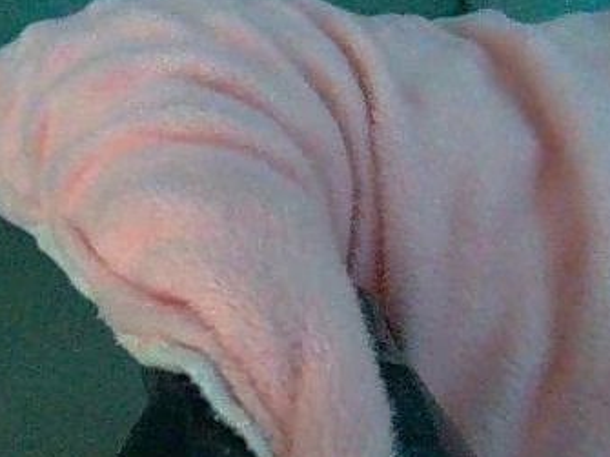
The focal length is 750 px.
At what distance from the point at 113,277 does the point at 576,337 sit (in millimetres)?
59

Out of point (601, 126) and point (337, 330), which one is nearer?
point (337, 330)

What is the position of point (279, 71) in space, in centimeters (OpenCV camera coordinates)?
(-0.4, -2.4, 11.9)

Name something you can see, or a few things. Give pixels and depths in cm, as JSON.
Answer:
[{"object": "fabric", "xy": [233, 243], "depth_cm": 7.0}]

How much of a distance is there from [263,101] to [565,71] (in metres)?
0.05

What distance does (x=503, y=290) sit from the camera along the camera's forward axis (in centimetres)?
10.5

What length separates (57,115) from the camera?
0.380ft

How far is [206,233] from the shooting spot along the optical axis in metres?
0.07

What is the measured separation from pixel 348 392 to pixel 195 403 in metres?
0.01

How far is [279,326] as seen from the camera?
66 mm

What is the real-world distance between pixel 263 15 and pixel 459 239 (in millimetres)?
51

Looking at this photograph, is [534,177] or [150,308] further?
[534,177]

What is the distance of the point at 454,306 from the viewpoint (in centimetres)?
10.3

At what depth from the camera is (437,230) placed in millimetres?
109

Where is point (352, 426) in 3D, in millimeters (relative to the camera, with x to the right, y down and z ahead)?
(4, 17, 63)

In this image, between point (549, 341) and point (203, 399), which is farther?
point (549, 341)

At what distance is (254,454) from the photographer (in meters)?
0.06

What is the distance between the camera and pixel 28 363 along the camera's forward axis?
37.1cm
